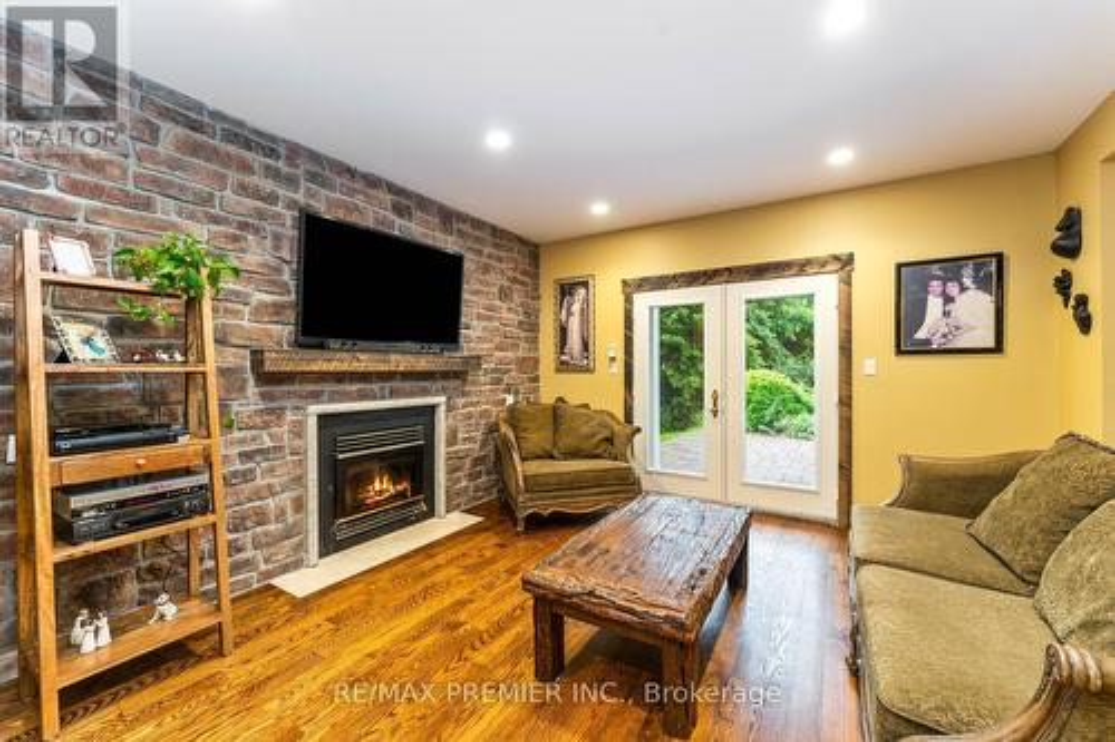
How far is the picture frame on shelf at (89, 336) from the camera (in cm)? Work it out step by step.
Edges: (51, 316), (119, 358)
Actual size ≈ 30.6 cm
Apparent size = √((119 − 51)² + (358 − 316)²) = 80 px
Focal length ≈ 480 px
Distance = focal length × actual size / apparent size = 480 × 30.6 / 80 = 183.6 cm
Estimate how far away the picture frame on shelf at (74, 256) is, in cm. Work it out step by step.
Edges: (50, 256), (92, 256)
Actual size ≈ 15.6 cm
Apparent size = 92 − 50 = 42 px
Distance = focal length × actual size / apparent size = 480 × 15.6 / 42 = 178.3 cm
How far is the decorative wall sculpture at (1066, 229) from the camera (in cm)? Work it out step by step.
Edges: (1076, 206), (1062, 258)
Actual size ≈ 30.1 cm
Apparent size = √((1076 − 1062)² + (258 − 206)²) = 54 px
Distance = focal length × actual size / apparent size = 480 × 30.1 / 54 = 267.6 cm
